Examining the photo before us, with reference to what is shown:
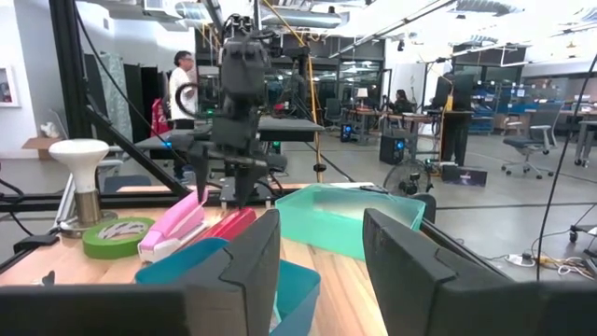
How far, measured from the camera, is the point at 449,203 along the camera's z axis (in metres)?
3.196

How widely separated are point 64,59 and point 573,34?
665.8 cm

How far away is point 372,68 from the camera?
5.465 m

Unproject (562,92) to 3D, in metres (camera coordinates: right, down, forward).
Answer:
(4.431, -1.271, 4.948)

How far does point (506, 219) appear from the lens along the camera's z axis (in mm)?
2815

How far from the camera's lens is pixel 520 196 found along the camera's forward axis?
11.371ft

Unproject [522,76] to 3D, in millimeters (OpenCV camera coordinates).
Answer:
(3921, -1614, 5151)

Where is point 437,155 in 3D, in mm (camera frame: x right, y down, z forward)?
(2067, -207, 4396)

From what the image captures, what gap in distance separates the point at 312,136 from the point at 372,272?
3.909ft

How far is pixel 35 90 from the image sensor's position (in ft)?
13.411

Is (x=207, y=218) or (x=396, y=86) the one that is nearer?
(x=207, y=218)

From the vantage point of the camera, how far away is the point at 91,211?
58.9 cm

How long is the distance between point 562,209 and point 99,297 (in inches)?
163.18

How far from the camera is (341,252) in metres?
0.526

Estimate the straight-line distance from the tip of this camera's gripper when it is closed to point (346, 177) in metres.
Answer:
3.719

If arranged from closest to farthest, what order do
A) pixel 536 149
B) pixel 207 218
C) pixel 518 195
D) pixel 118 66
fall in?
pixel 207 218 < pixel 518 195 < pixel 536 149 < pixel 118 66

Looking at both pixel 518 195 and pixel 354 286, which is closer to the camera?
pixel 354 286

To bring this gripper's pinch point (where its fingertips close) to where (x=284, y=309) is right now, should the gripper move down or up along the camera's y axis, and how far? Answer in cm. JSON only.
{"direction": "down", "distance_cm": 15.2}

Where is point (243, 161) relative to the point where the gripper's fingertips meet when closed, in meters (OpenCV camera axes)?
(-0.087, -0.030, 0.338)

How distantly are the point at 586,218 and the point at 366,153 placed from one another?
3.001 meters

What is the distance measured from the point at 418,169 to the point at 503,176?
7.547ft

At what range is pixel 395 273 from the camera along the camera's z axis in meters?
0.078

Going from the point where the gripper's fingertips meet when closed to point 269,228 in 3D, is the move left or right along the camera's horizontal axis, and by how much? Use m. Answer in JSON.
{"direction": "left", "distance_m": 0.018}

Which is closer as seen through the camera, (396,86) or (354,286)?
(354,286)

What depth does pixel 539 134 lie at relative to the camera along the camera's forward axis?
3983 mm

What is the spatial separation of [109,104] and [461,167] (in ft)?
16.122

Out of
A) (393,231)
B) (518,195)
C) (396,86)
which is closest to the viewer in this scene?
(393,231)
